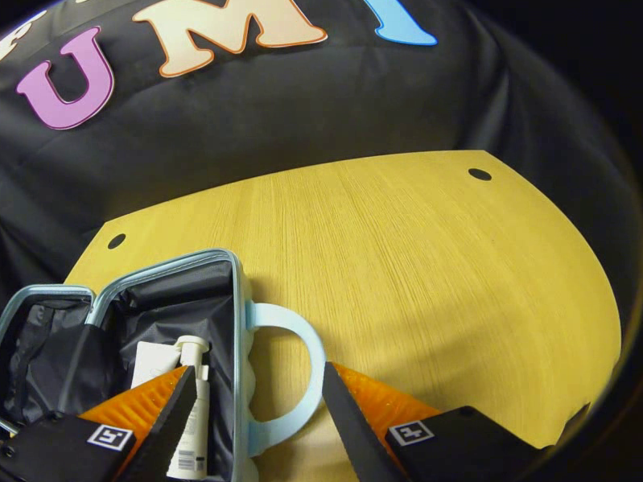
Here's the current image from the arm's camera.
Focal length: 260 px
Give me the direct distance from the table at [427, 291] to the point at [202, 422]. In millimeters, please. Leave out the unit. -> 294
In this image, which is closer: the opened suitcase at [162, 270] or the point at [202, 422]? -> point at [202, 422]
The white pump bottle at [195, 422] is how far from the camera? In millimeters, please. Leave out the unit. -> 154
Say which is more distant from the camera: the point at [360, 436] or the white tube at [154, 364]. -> white tube at [154, 364]
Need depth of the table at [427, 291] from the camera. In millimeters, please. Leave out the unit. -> 294
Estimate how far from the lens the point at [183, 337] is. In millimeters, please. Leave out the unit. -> 225
